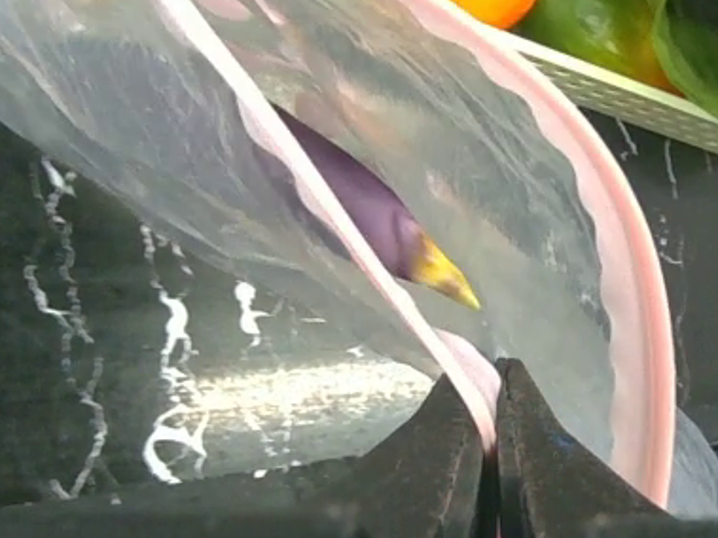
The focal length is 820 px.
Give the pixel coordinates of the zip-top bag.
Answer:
[283,59]

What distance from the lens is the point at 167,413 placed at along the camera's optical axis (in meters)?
0.411

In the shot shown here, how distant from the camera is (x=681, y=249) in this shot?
1.562 ft

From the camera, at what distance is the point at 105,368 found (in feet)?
1.325

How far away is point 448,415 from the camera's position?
0.359 ft

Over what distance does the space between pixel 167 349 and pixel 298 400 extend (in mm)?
68

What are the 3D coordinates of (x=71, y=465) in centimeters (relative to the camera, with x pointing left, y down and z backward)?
(12.9, 9.0, -40.2)

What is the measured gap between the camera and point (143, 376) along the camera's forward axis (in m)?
0.408

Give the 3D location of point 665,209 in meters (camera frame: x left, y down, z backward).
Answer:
(-0.185, -0.036, -0.472)

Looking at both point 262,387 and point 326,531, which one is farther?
point 262,387

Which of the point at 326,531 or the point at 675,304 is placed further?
the point at 675,304

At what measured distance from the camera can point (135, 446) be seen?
0.408 metres

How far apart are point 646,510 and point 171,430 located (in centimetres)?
35.8

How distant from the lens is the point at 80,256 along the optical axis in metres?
0.399

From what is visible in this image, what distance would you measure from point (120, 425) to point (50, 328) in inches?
2.14

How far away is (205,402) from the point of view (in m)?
0.415

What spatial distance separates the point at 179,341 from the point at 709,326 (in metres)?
0.311

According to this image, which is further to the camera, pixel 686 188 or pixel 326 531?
pixel 686 188
